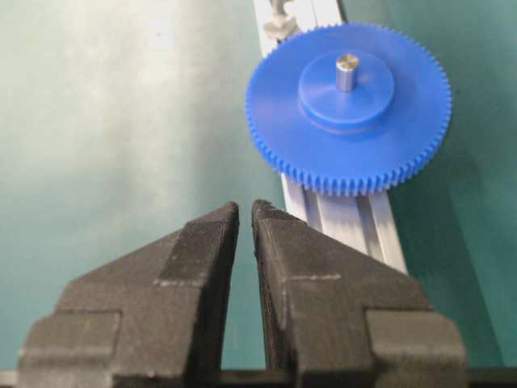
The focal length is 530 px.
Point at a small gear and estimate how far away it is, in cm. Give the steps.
Pixel: (356, 141)
Edges: (246, 109), (451, 109)
Size in the image = 451 - 246 = 205 px
Physical size ~ 11.7 cm
Depth = focal length * physical size / size in the image = 530 * 11.7 / 205 = 30.2 cm
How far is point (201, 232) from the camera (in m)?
0.12
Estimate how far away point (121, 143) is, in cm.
37.4
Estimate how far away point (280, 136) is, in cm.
30.0
